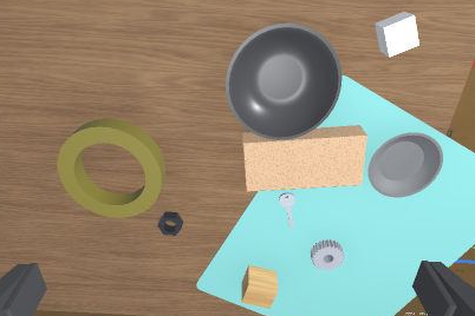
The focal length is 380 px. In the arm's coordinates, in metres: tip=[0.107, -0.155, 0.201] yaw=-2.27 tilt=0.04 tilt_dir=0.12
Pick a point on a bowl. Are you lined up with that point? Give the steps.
Bowl: pixel (284, 81)
Going straight down, the gripper lands at: (240, 52)
Offset right in the picture ≈ 0.043 m
Offset up in the picture ≈ -0.032 m
Picture right, in the arm's axes = (cos(yaw), sin(yaw)) = (cos(-2.27), sin(-2.27)) = (-0.644, -0.765)
Picture up, in the arm's axes = (-sin(yaw), cos(yaw)) = (0.765, -0.644)
Move = offset right · picture right + offset up · picture up = 0.043 · (-0.644, -0.765) + (-0.032) · (0.765, -0.644) = (-0.052, -0.012) m
New position = tip + move = (0.107, -0.155) + (-0.052, -0.012) = (0.055, -0.167) m
Distance to move = √((-0.052)² + (-0.012)²) = 0.053 m
Lined up (within 0.02 m)? 0.053 ≥ 0.02, so no
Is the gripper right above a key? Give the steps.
Key: pixel (287, 204)
Going straight down, the gripper lands at: (240, 52)
Offset right in the picture ≈ 0.057 m
Offset up in the picture ≈ -0.174 m
Picture right, in the arm's axes = (cos(yaw), sin(yaw)) = (cos(-2.27), sin(-2.27)) = (-0.644, -0.765)
Picture up, in the arm's axes = (-sin(yaw), cos(yaw)) = (0.765, -0.644)
Move = offset right · picture right + offset up · picture up = 0.057 · (-0.644, -0.765) + (-0.174) · (0.765, -0.644) = (-0.170, 0.068) m
New position = tip + move = (0.107, -0.155) + (-0.170, 0.068) = (-0.063, -0.087) m
Distance to move = √((-0.170)² + 0.068²) = 0.183 m
Lined up (within 0.02 m)? 0.183 ≥ 0.02, so no
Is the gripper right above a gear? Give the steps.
Gear: pixel (331, 252)
Going straight down, the gripper lands at: (240, 52)
Offset right in the picture ≈ 0.115 m
Offset up in the picture ≈ -0.238 m
Picture right, in the arm's axes = (cos(yaw), sin(yaw)) = (cos(-2.27), sin(-2.27)) = (-0.644, -0.765)
Picture up, in the arm's axes = (-sin(yaw), cos(yaw)) = (0.765, -0.644)
Move = offset right · picture right + offset up · picture up = 0.115 · (-0.644, -0.765) + (-0.238) · (0.765, -0.644) = (-0.256, 0.065) m
New position = tip + move = (0.107, -0.155) + (-0.256, 0.065) = (-0.149, -0.090) m
Distance to move = √((-0.256)² + 0.065²) = 0.264 m
Lined up (within 0.02 m)? 0.264 ≥ 0.02, so no
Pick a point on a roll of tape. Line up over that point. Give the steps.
Roll of tape: pixel (95, 192)
Going straight down, the gripper lands at: (240, 52)
Offset right in the picture ≈ -0.164 m
Offset up in the picture ≈ -0.156 m
Picture right, in the arm's axes = (cos(yaw), sin(yaw)) = (cos(-2.27), sin(-2.27)) = (-0.644, -0.765)
Picture up, in the arm's axes = (-sin(yaw), cos(yaw)) = (0.765, -0.644)
Move = offset right · picture right + offset up · picture up = -0.164 · (-0.644, -0.765) + (-0.156) · (0.765, -0.644) = (-0.014, 0.226) m
New position = tip + move = (0.107, -0.155) + (-0.014, 0.226) = (0.093, 0.071) m
Distance to move = √((-0.014)² + 0.226²) = 0.226 m
Lined up already (within 0.02 m)? 0.226 ≥ 0.02, so no
